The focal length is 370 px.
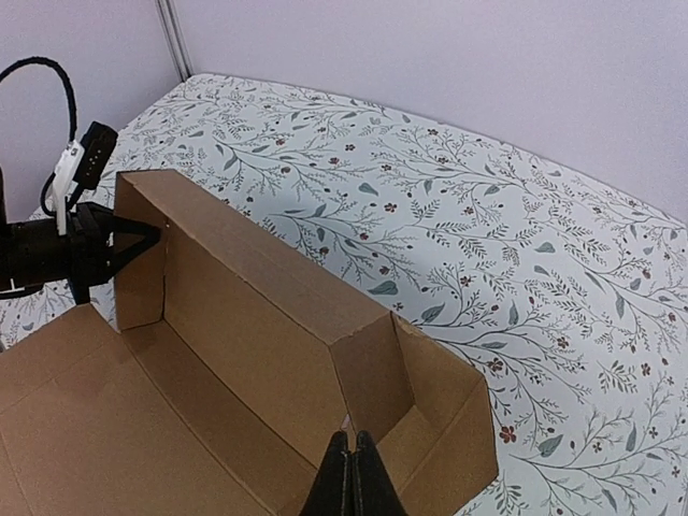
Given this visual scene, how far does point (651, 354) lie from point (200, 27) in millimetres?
1016

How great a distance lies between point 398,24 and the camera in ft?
1.638

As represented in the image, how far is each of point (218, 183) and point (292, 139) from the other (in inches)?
5.69

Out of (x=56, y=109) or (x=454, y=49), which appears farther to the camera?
(x=56, y=109)

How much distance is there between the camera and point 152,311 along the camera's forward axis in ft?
1.205

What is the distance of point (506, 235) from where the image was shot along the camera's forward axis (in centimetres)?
45.0

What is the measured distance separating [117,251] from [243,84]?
0.555 meters

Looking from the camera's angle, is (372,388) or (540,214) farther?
(540,214)

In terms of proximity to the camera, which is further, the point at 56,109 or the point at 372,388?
the point at 56,109

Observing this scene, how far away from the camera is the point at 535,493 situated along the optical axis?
0.270m

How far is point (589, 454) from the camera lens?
11.17 inches

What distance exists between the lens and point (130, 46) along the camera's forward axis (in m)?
0.632

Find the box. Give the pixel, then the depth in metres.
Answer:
(248, 312), 0.298 metres

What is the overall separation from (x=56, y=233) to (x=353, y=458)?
0.302 meters

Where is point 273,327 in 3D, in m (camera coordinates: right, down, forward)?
(-0.057, 0.057, 0.285)

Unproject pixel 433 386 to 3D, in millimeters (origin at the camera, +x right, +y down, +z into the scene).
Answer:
(50, 74, 196)

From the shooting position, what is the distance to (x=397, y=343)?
7.88 inches

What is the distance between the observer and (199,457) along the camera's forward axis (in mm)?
268
